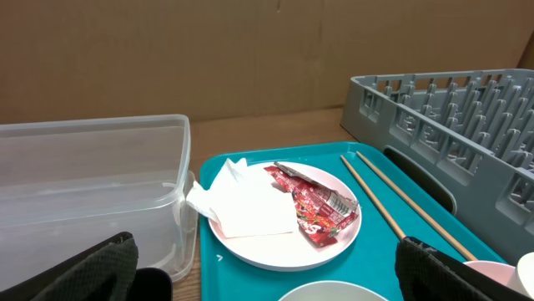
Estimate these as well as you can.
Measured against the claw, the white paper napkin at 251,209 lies left.
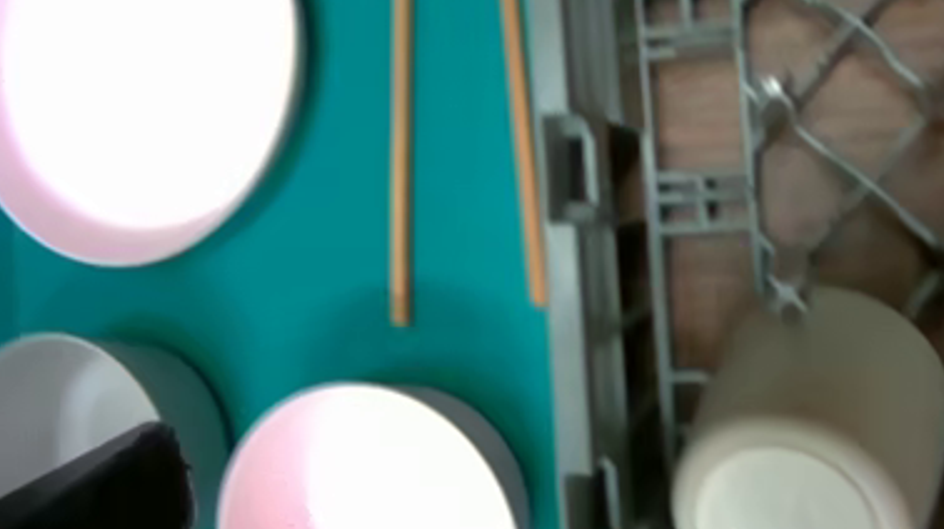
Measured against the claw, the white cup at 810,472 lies right.
